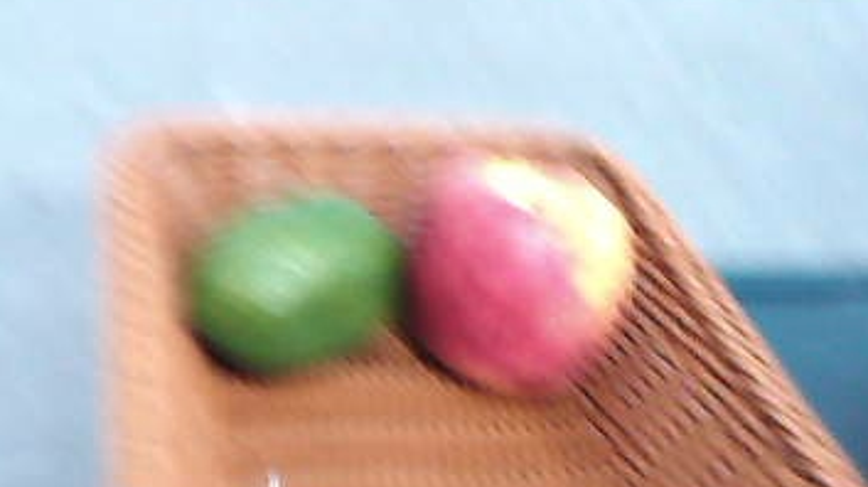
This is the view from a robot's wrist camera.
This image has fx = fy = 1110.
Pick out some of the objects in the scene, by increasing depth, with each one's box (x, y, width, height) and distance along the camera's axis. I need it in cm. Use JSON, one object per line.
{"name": "red and yellow apple", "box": [411, 157, 223, 237], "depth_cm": 34.8}
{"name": "green avocado", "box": [189, 192, 214, 182], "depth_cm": 35.3}

